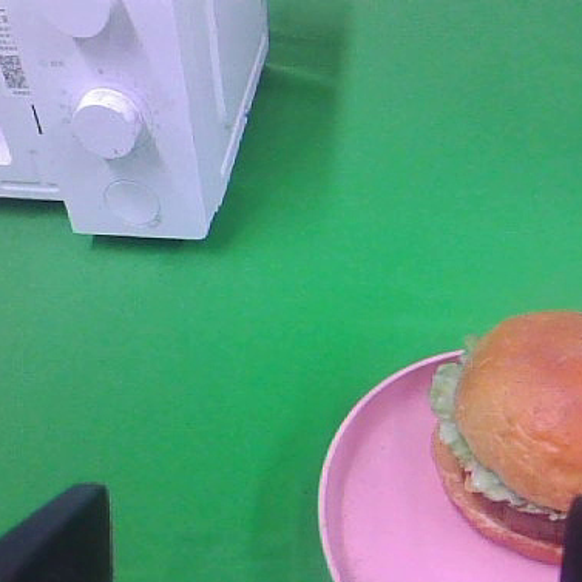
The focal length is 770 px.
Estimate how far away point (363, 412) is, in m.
0.417
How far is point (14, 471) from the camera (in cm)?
41.6
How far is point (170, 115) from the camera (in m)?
0.451
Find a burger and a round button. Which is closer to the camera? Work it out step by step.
Burger: pixel (558, 408), depth ≈ 33.9 cm
Round button: pixel (105, 124), depth ≈ 44.0 cm
Depths: 33.9 < 44.0
Answer: burger
